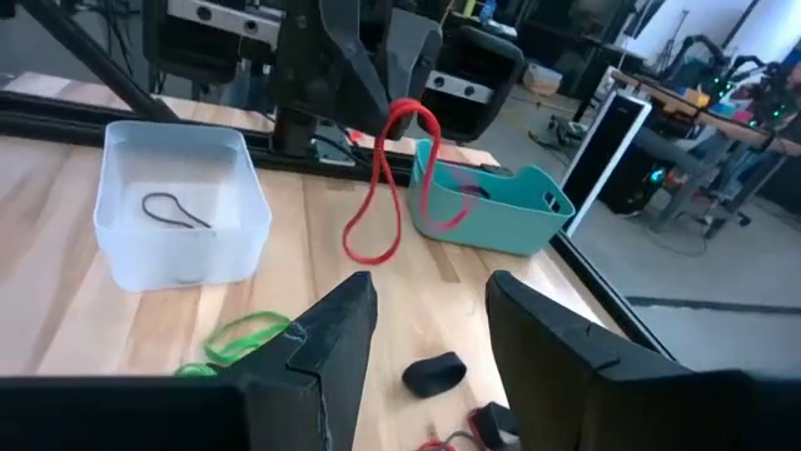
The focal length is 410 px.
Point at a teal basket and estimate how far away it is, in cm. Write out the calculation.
Pixel: (521, 212)
Endpoints: (411, 185), (565, 221)
Size in pixels = sqrt((565 - 411)^2 + (221 - 185)^2) = 158 px
True size ≈ 19.3 cm
Distance from the camera = focal length * true size / size in pixels = 410 * 19.3 / 158 = 50.1 cm
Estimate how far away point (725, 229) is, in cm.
336.0
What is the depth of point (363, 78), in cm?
15.6
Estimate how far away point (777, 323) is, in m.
2.293
